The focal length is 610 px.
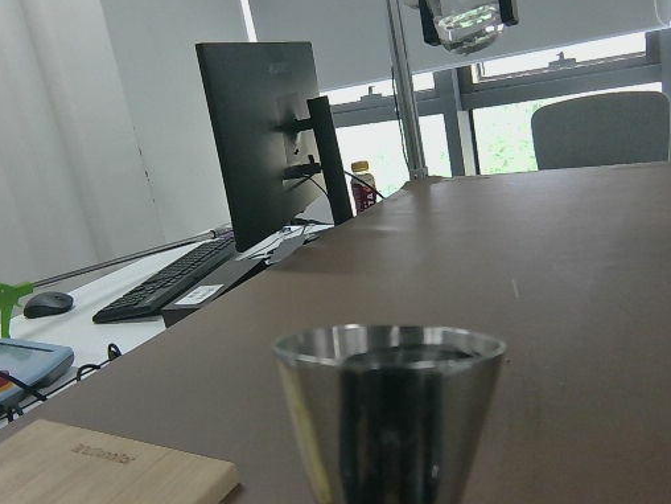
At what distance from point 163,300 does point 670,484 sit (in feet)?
3.16

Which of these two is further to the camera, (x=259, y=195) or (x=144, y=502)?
(x=259, y=195)

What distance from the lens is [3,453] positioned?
52.1 cm

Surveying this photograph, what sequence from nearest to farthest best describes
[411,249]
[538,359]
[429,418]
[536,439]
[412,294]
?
[429,418], [536,439], [538,359], [412,294], [411,249]

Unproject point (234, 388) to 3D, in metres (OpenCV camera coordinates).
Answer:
(-0.098, 0.132, 0.596)

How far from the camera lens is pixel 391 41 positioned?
1316 millimetres

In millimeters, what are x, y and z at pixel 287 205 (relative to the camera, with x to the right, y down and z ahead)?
(-88, -85, 1121)

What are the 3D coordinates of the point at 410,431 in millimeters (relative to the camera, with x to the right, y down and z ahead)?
(13, 31, 105)

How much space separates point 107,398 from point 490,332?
39.0 cm

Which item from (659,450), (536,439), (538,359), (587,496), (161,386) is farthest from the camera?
(161,386)

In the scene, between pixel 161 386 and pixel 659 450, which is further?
pixel 161 386

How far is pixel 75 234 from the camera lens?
2579 mm

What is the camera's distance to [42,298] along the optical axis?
130.8 centimetres

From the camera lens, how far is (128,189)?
7.992 feet

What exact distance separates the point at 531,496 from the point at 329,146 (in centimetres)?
85.0

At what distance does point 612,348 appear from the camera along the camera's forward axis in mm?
533

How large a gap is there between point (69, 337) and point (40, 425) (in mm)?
611

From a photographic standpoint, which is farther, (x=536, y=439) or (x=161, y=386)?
(x=161, y=386)

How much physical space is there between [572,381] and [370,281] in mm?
357

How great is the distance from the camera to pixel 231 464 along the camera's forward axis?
444 millimetres

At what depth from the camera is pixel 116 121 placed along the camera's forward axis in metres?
2.35

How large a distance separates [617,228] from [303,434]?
0.82m

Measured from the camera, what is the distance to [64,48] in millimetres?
2336
